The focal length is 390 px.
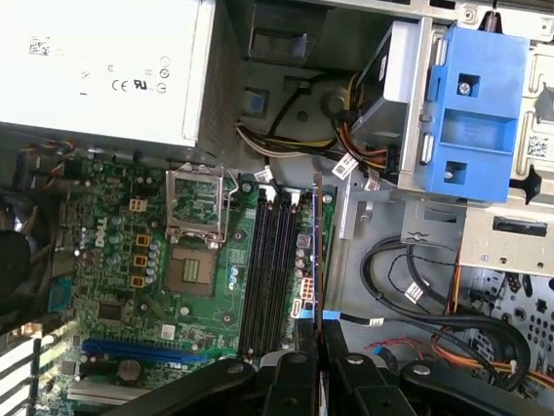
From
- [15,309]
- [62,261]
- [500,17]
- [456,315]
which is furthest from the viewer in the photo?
[62,261]

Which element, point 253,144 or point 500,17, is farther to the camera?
point 253,144

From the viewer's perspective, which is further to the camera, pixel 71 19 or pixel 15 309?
pixel 15 309

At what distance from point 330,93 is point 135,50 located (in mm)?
194

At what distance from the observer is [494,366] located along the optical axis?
0.907 feet

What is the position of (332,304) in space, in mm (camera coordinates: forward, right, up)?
(359, 52, -90)

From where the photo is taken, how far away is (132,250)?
13.64 inches

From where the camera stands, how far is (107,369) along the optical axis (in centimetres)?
34.6

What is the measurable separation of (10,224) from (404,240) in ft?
0.901

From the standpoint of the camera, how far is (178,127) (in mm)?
200

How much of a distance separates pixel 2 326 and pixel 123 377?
12.4 centimetres

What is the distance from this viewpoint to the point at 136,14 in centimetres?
19.9

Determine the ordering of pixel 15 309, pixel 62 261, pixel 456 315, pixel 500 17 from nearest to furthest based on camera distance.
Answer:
pixel 500 17 → pixel 15 309 → pixel 456 315 → pixel 62 261

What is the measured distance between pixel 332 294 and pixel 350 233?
0.060 m

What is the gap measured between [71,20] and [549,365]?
1.184ft

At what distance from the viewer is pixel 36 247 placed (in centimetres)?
27.8

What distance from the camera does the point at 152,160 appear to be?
1.155 feet

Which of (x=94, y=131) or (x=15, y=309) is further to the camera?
(x=15, y=309)

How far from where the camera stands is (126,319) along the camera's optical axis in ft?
1.145

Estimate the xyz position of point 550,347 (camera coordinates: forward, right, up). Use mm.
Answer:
(259, 191, -97)

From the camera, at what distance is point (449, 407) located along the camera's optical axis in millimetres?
94

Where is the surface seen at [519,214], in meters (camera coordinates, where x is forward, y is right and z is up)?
(0.195, 0.126, -0.003)

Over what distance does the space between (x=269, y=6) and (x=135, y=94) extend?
82 mm
